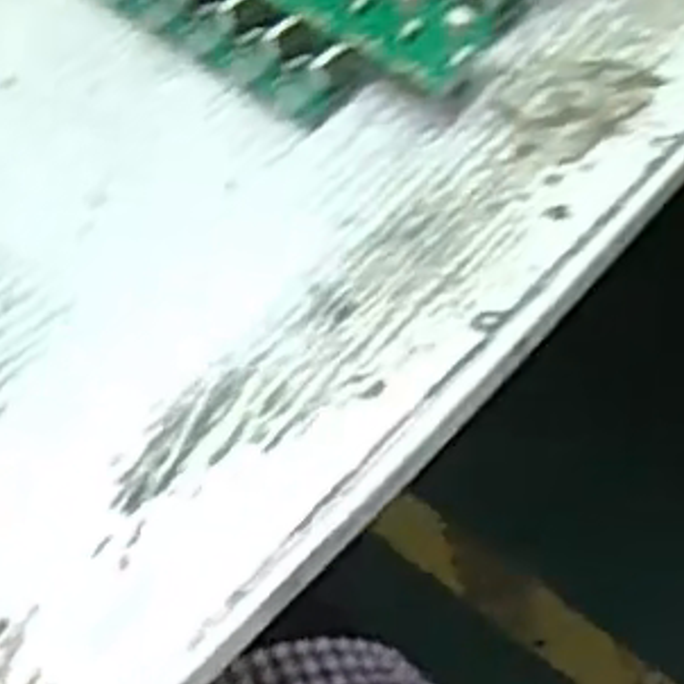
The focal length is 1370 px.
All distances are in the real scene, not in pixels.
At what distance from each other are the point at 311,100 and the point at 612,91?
0.10 metres

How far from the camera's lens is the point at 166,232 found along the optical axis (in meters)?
0.42

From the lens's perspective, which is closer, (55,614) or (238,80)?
(55,614)

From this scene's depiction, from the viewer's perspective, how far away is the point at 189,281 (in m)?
0.41

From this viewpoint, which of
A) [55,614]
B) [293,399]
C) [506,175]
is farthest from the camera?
[506,175]

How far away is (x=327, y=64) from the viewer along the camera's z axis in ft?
1.43

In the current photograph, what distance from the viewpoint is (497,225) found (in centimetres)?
42.5

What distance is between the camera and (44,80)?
17.82 inches

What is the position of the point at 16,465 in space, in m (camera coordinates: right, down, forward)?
(-0.091, 0.034, 0.379)

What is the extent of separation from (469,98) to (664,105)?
0.06 m

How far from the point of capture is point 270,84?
451 millimetres

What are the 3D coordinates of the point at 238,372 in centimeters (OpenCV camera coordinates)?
(-3.0, 0.9, 39.6)

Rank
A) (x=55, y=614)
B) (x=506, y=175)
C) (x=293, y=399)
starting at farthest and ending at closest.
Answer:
(x=506, y=175)
(x=293, y=399)
(x=55, y=614)

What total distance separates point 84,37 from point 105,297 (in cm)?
10.5

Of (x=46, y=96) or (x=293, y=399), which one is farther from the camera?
(x=46, y=96)

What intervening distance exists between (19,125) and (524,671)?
2.403 feet

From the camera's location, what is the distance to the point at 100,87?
45.3 centimetres

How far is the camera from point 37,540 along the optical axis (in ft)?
1.20

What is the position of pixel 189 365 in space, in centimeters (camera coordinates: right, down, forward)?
(-4.5, 0.7, 39.7)

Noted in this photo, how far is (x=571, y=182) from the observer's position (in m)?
0.43

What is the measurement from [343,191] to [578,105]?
8.4 cm

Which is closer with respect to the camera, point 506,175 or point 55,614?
point 55,614
